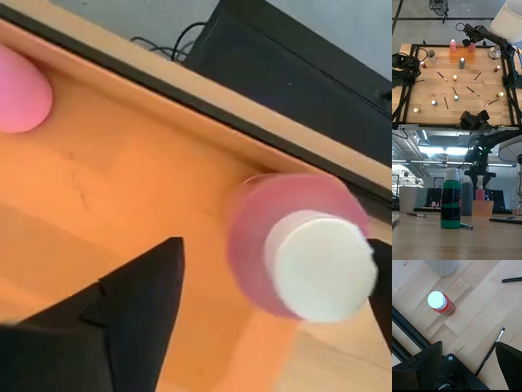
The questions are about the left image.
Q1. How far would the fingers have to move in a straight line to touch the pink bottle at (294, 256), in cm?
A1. 1.9

